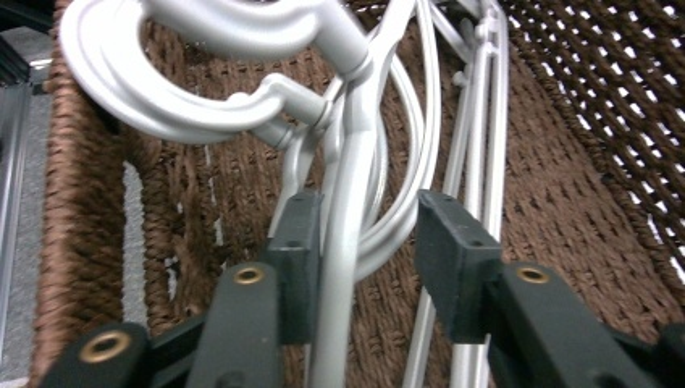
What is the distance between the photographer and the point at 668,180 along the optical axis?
7.57 inches

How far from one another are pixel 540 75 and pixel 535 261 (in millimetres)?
139

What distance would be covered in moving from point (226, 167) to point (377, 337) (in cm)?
13.0

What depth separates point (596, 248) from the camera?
0.649 ft

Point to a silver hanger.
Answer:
[348, 210]

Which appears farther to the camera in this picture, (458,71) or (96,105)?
(458,71)

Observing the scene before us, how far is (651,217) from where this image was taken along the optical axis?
20.5 centimetres

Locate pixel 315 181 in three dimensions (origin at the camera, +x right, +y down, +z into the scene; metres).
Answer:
(-0.016, -0.008, 0.211)

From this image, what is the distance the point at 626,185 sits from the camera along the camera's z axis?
0.694 feet

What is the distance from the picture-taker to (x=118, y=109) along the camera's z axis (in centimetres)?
9.5

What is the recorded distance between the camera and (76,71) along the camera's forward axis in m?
0.095

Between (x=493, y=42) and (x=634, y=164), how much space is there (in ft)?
0.374

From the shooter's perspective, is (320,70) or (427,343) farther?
(320,70)

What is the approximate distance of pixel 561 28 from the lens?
0.765 ft

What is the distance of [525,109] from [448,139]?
0.062 meters

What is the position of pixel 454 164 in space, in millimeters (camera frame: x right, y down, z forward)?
(70, -19, 217)

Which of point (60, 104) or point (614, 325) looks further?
point (614, 325)

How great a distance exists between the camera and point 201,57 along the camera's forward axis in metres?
0.250
